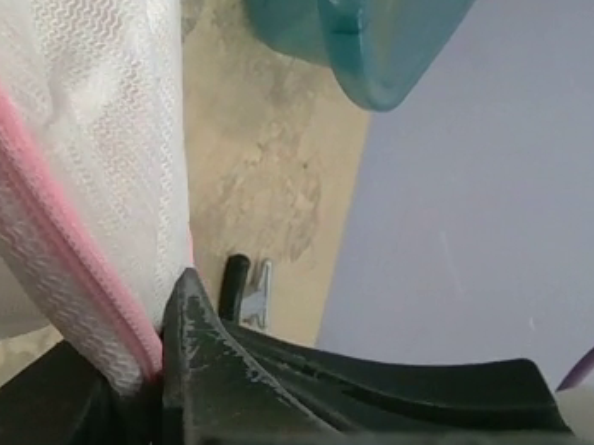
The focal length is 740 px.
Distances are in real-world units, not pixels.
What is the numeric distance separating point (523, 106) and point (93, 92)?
2.091 feet

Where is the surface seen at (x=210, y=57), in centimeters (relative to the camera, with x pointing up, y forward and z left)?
(9.2, 40.2, 4.9)

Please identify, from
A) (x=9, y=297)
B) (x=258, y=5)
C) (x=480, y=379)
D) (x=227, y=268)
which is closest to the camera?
(x=9, y=297)

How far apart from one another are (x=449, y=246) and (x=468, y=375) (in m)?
0.472

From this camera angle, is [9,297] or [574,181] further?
[574,181]

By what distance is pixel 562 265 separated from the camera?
2.177ft

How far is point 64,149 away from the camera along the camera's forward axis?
93 mm

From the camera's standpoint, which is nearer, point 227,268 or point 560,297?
point 227,268

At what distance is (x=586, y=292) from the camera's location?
0.655 m

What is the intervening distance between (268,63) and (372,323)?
318 mm

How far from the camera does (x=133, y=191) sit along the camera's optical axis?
0.108 meters

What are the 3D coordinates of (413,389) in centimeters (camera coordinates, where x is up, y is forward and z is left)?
(-4.6, 21.4, -3.1)

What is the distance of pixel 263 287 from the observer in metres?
0.521

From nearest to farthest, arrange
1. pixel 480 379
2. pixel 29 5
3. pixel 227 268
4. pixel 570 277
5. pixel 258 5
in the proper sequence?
pixel 29 5, pixel 480 379, pixel 258 5, pixel 227 268, pixel 570 277

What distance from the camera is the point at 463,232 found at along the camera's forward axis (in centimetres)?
69.2

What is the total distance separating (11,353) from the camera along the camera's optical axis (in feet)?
0.996

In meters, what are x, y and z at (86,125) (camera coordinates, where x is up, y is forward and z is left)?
(0.013, 0.098, 0.029)

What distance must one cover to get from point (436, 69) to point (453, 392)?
0.541 meters

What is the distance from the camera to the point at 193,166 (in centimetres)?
40.9

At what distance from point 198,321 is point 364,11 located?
0.279 meters

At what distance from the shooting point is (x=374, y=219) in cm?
71.6

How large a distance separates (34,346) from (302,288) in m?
0.325
